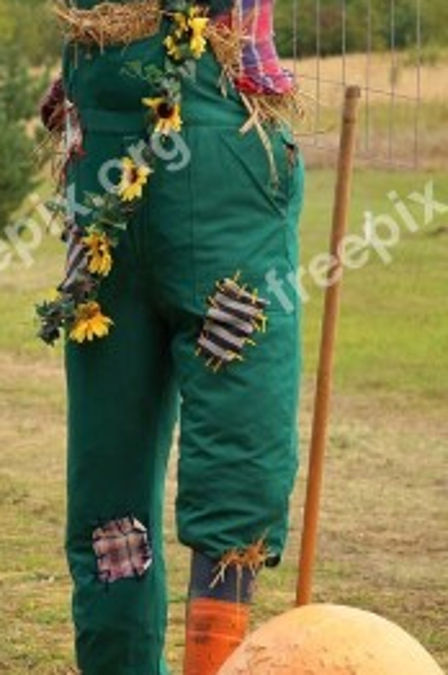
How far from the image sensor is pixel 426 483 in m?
15.1

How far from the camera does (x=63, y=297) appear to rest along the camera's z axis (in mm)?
7171

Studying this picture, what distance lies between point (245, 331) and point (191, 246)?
0.66 feet

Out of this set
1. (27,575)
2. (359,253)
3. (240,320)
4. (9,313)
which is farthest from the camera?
(359,253)

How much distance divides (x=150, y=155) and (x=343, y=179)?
27.4 inches

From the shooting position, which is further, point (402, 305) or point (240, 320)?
point (402, 305)

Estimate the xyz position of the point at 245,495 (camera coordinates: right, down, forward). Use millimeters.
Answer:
(42, 304, 7068)

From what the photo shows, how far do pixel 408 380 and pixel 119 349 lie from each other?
488 inches

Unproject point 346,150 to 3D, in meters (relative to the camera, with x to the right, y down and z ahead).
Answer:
(0.22, -0.33, 6.55)

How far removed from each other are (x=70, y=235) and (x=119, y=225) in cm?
29

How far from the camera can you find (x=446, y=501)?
14.4 meters

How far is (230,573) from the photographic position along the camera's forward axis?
712 centimetres

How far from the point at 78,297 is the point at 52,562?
17.2 feet

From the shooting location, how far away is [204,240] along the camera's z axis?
706 cm

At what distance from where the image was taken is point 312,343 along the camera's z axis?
2215cm

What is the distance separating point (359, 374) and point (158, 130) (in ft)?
42.2

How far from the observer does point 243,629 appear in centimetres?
716

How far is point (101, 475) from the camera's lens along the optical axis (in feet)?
24.0

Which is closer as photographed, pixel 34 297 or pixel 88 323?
pixel 88 323

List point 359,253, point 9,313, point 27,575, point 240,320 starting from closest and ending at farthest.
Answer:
1. point 240,320
2. point 27,575
3. point 9,313
4. point 359,253

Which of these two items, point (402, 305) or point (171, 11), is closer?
point (171, 11)

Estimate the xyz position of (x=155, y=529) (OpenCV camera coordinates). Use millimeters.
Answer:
(-139, 390, 7480)

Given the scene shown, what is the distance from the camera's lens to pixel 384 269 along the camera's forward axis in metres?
27.7
